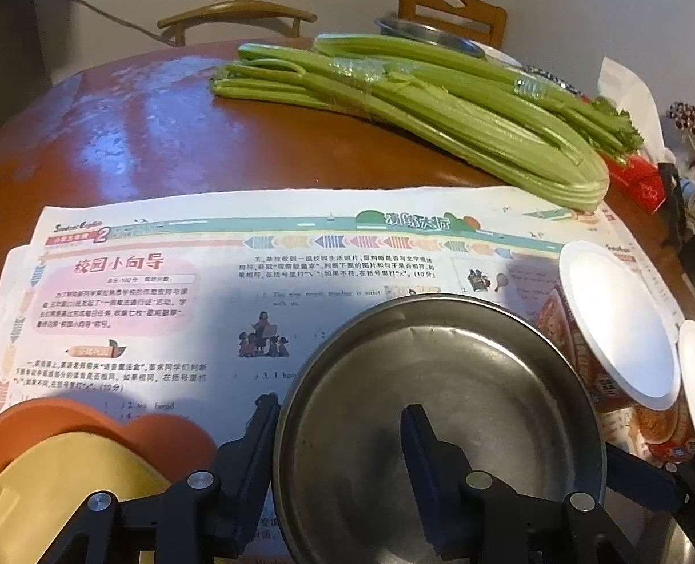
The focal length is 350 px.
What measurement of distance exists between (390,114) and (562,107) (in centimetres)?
20.3

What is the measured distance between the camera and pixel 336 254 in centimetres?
20.2

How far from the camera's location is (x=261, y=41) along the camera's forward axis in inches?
18.31

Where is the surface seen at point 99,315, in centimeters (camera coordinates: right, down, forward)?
(-13.3, 1.4, 15.4)

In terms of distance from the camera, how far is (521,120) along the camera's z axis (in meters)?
0.273

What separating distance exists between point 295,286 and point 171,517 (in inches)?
5.45

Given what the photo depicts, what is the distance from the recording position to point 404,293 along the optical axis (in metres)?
0.195

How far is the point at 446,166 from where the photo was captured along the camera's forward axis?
0.289 meters

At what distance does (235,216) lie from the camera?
209 millimetres

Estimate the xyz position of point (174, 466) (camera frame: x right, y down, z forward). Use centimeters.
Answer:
(-6.1, 6.3, 10.0)

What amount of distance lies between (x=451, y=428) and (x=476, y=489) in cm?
6.1

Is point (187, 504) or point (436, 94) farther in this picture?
point (436, 94)

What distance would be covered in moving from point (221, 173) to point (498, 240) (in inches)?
8.06

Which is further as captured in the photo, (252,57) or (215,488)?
(252,57)

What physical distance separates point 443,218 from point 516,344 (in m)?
0.118

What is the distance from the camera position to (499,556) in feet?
0.156

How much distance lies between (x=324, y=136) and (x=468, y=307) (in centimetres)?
20.8

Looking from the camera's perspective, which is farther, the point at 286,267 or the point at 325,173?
the point at 325,173

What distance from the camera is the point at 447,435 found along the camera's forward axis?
0.126 meters

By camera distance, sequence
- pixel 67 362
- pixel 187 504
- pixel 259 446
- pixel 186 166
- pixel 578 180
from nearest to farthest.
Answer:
pixel 187 504
pixel 259 446
pixel 67 362
pixel 186 166
pixel 578 180

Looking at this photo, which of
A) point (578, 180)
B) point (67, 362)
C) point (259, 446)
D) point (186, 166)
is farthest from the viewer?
point (578, 180)

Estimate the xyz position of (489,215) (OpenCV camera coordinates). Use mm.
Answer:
(109, -53, 255)

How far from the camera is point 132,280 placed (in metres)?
0.170
